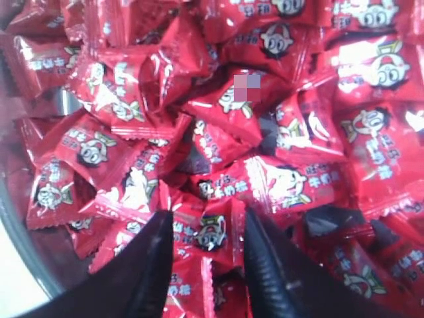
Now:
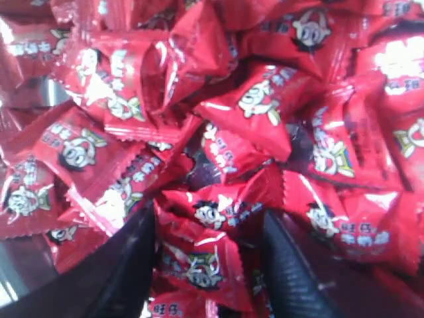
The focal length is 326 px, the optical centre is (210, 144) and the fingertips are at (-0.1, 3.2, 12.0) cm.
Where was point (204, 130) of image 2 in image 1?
[194, 127]
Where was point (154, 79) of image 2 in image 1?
[150, 85]
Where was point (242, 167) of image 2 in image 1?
[226, 157]
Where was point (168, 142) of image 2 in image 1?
[165, 138]
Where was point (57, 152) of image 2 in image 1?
[75, 152]
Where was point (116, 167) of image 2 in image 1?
[125, 163]
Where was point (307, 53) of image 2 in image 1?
[275, 59]
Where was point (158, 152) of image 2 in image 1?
[157, 147]
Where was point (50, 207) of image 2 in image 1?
[72, 201]
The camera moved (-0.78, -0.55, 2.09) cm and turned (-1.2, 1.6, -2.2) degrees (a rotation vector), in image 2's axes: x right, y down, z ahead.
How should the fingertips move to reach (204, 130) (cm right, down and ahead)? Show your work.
In image 1: (194, 127)
Lens distortion: small
With the camera's turn undone = (194, 127) rotated by (1.2, -1.6, 2.2) degrees = (186, 119)
Disparity in x = 186 − 204 = -18 px
Pixels from centre = 186 − 210 = -24 px
Depth = (focal length × move right − pixels from centre × move ahead) ÷ disparity = (326 × (-0.78) − (-24) × 2.09) ÷ (-18) = (-254.28 − (-50.16)) ÷ (-18) = -204.12 ÷ (-18) = 11.3 cm
Right of the camera = (x − centre x) × depth ÷ focal length = (204 − 210) × 11.3 ÷ 326 = -0.2 cm
Down from the camera = (y − centre y) × depth ÷ focal length = (130 − 144) × 11.3 ÷ 326 = -0.5 cm
Offset = (right, down, depth) − fingertips = (-0.2, -0.5, 11.3) − (-0.1, 3.2, 12.0) = (-0.1, -3.7, -0.7) cm
Would the fingertips close on that exact spot? no
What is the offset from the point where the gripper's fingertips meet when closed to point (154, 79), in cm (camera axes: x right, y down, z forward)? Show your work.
In image 1: (150, 85)
Lens distortion: small
With the camera's turn undone = (150, 85) rotated by (1.2, -1.6, 2.2) degrees = (143, 75)
Disparity in x = 143 − 154 = -11 px
Pixels from centre = 143 − 210 = -67 px
Depth = (focal length × move right − pixels from centre × move ahead) ÷ disparity = (326 × (-0.78) − (-67) × 2.09) ÷ (-11) = (-254.28 − (-140.03)) ÷ (-11) = -114.25 ÷ (-11) = 10.4 cm
Right of the camera = (x − centre x) × depth ÷ focal length = (154 − 210) × 10.4 ÷ 326 = -1.8 cm
Down from the camera = (y − centre y) × depth ÷ focal length = (79 − 144) × 10.4 ÷ 326 = -2.1 cm
Offset = (right, down, depth) − fingertips = (-1.8, -2.1, 10.4) − (-0.1, 3.2, 12.0) = (-1.7, -5.3, -1.6) cm
Would the fingertips close on that exact spot? no
